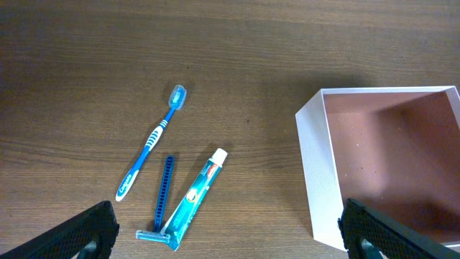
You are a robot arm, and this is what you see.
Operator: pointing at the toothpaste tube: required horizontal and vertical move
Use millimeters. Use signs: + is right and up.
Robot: (-78, -185)
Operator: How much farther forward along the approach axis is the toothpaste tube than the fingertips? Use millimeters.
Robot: 139
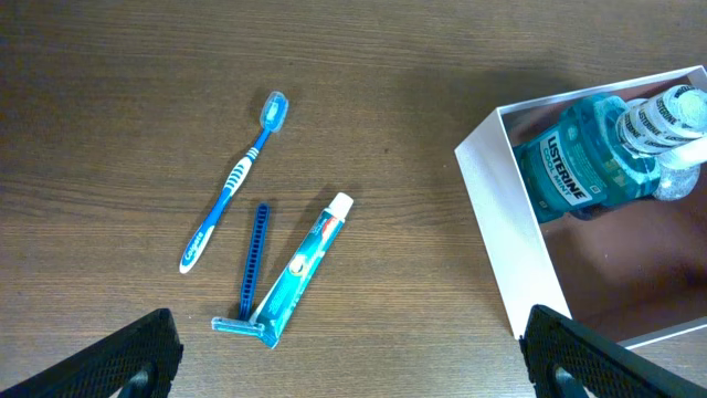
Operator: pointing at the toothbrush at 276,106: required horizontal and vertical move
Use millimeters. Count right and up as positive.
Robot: (-73, 2)
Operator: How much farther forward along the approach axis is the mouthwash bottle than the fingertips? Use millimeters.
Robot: 155
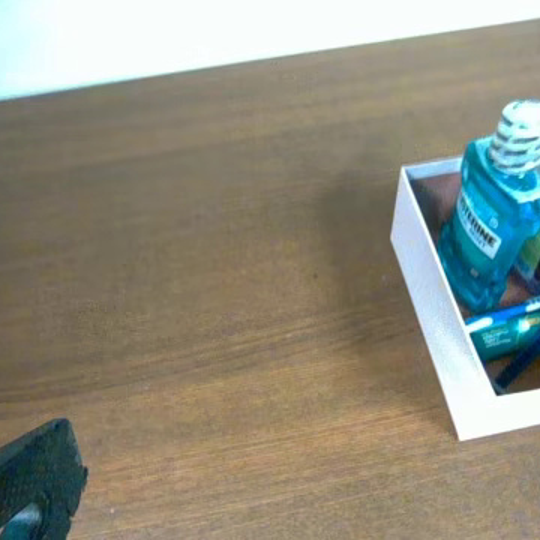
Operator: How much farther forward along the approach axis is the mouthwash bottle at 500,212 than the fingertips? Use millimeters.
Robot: 231
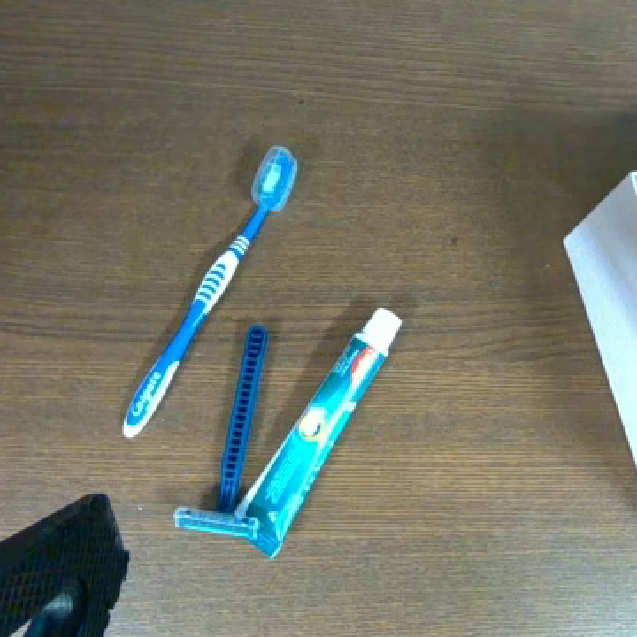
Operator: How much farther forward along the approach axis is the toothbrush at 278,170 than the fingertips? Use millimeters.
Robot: 271
